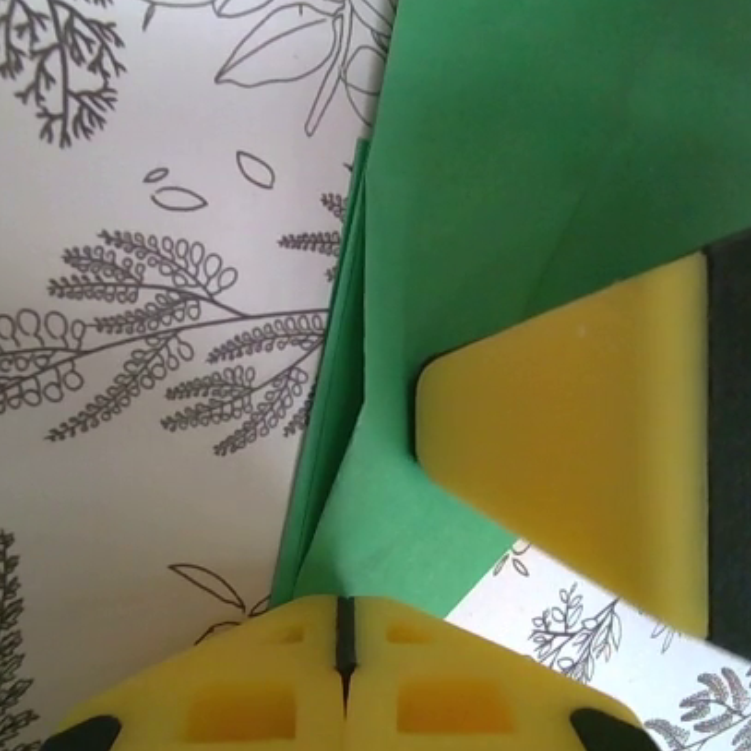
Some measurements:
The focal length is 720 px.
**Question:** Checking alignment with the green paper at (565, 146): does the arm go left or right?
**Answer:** right

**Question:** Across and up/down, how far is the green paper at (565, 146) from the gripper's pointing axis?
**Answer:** 3.4 centimeters to the right, then 5.4 centimeters up

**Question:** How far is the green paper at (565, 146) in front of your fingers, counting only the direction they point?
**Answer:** 4.5 centimeters

